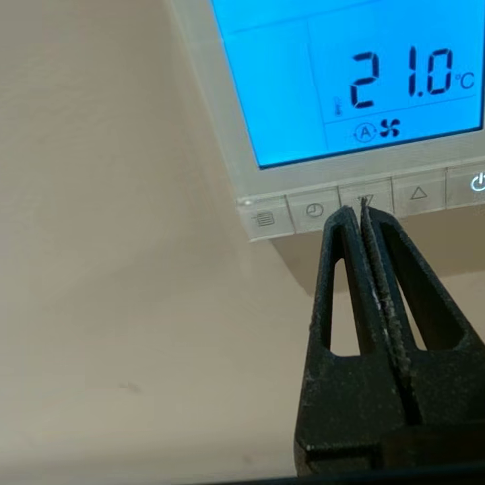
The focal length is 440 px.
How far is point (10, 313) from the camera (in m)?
0.22
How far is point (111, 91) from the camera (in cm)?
15.9
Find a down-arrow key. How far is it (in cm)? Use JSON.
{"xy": [371, 195], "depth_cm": 13.2}
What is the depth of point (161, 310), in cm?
22.0
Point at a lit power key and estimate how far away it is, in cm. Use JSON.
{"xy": [480, 182], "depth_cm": 13.1}
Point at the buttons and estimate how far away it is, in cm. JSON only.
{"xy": [419, 195], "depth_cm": 13.3}
